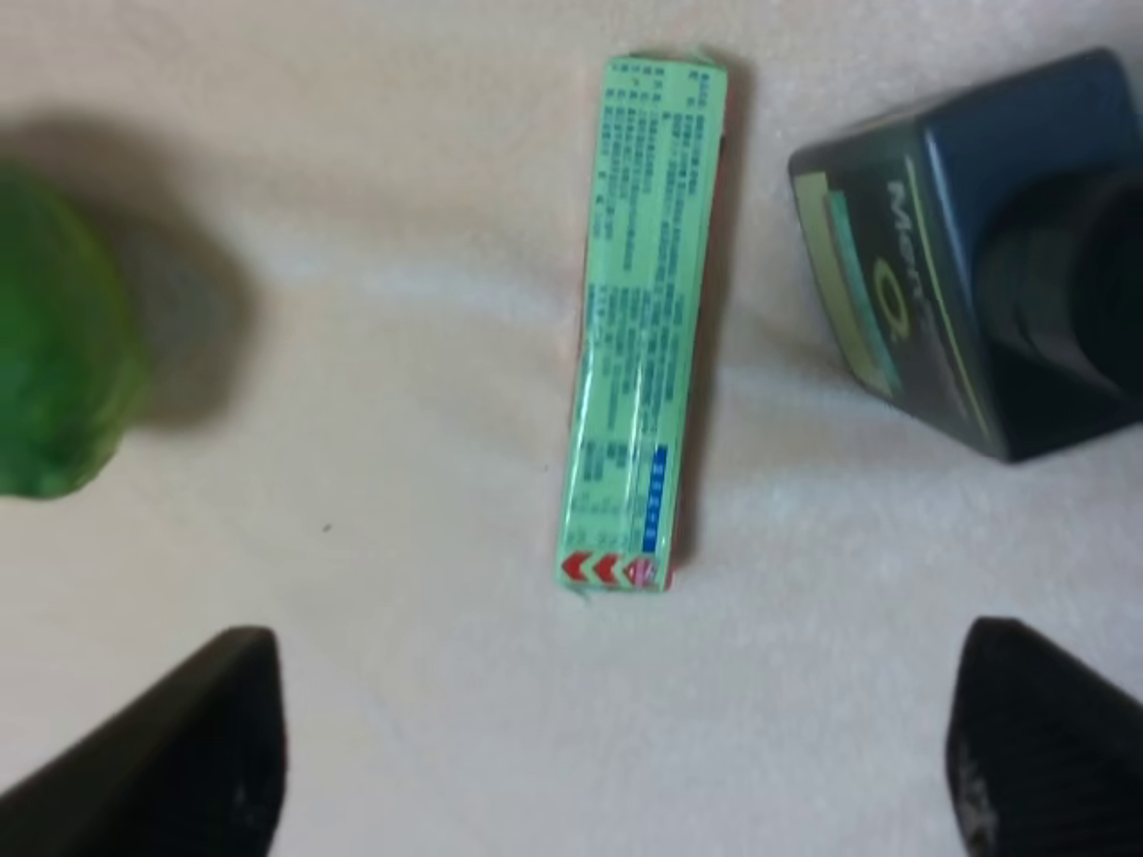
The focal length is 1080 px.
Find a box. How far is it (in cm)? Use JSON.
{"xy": [638, 320], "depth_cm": 25.5}
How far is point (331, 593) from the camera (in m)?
0.285
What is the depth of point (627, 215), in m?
0.250
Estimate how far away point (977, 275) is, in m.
0.171
